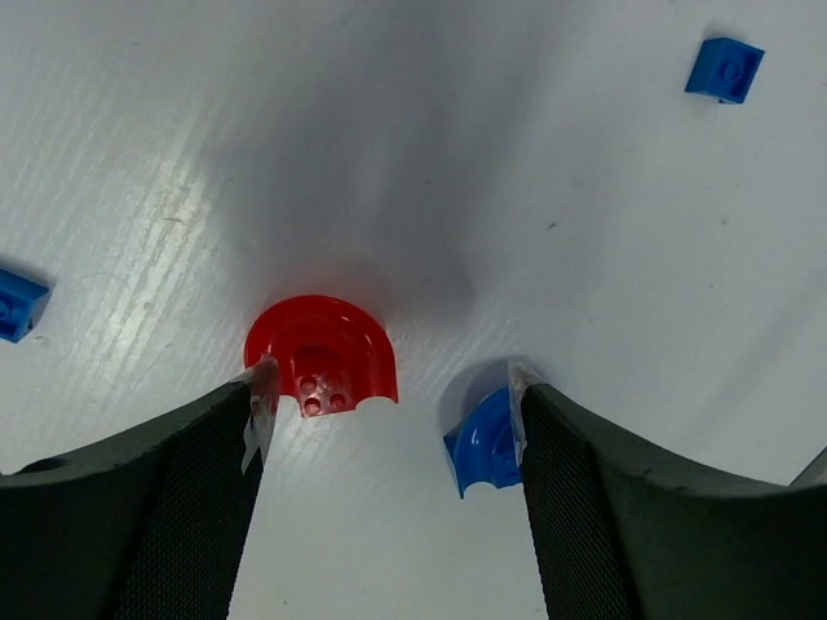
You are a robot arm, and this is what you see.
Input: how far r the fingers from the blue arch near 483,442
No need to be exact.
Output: Roughly 0.06 meters.
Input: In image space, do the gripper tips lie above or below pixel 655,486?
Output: The gripper tips appear above pixel 655,486 in the shot.
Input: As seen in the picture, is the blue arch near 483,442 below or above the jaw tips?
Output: The blue arch near 483,442 appears below the jaw tips in the picture.
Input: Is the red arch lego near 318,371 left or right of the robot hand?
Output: That's left.
